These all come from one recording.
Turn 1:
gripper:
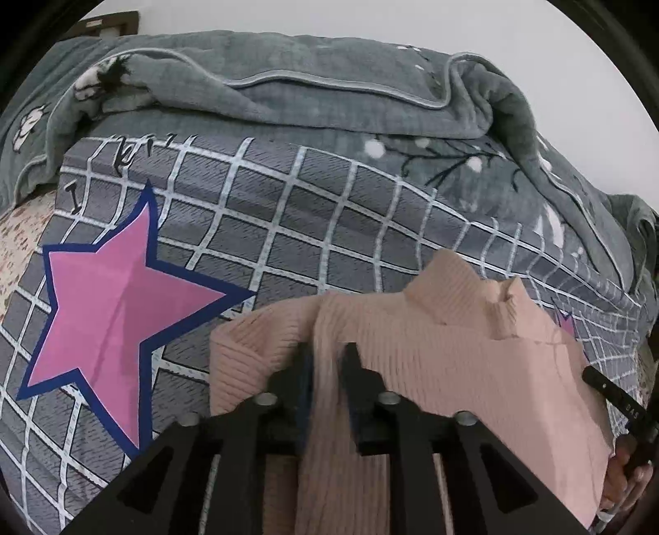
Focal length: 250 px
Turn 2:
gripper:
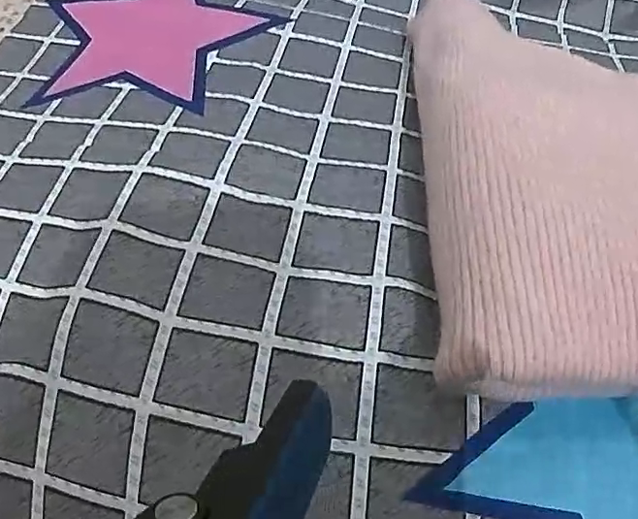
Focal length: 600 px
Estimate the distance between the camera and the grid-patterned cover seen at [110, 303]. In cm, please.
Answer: 24.2
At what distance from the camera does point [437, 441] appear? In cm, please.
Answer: 21.5
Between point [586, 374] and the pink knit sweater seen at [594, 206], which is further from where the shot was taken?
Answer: pink knit sweater seen at [594, 206]
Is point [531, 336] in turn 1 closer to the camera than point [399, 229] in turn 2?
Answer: yes
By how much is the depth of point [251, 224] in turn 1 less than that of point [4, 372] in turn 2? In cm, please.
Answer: 4.8
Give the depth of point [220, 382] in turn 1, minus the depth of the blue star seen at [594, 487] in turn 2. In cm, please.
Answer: -9.9
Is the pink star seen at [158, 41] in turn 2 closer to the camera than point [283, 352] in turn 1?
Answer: no
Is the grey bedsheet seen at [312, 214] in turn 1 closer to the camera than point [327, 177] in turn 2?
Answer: yes
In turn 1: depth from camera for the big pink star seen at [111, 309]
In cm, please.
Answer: 10.9
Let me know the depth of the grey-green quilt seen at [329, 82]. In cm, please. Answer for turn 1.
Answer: 17.3
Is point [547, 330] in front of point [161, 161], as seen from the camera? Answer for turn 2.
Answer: yes
